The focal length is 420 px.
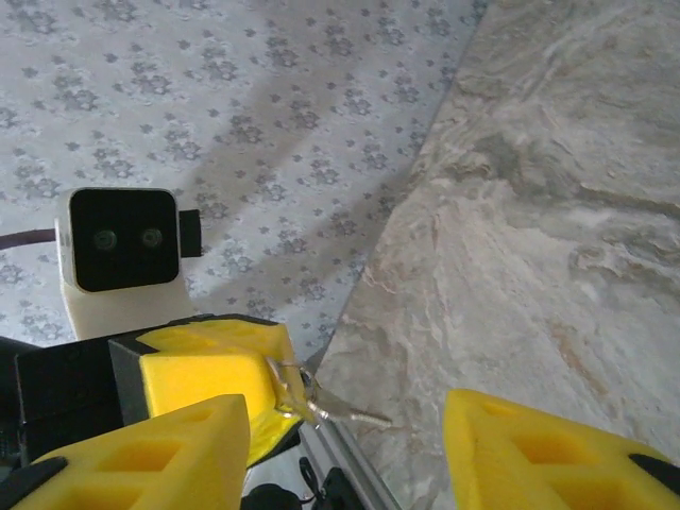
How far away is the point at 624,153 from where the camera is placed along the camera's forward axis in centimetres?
33.2

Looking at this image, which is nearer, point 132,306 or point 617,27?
point 132,306

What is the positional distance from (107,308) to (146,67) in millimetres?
447

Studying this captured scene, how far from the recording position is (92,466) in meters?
0.063

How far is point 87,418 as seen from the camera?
14.2cm

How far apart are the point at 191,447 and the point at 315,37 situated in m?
0.593

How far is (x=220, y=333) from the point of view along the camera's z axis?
0.392 ft

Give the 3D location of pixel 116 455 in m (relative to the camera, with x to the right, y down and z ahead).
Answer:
(-0.037, 0.033, 0.068)

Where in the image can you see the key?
(324, 406)

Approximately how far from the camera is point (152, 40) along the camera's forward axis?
49.3 cm

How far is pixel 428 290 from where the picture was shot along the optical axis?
1.546 feet

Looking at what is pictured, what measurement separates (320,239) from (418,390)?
286mm

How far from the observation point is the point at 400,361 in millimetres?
470

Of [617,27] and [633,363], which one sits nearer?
[633,363]

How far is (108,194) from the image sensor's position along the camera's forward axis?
15.4 cm

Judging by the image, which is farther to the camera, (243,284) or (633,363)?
(243,284)

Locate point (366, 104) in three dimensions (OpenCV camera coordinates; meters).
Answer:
(0.035, -0.222, 0.614)

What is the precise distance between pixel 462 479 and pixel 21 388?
5.42 inches
